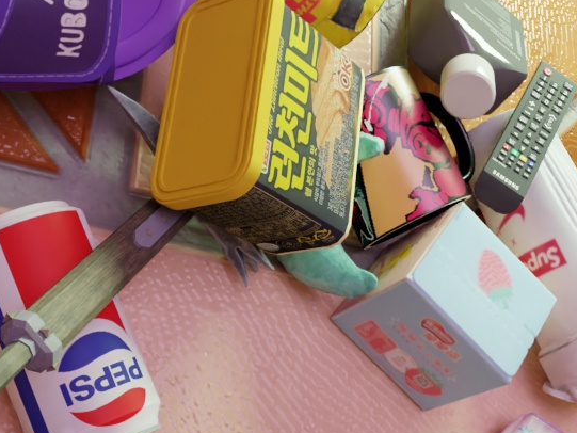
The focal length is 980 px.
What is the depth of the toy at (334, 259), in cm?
62.7
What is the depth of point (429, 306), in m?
0.599
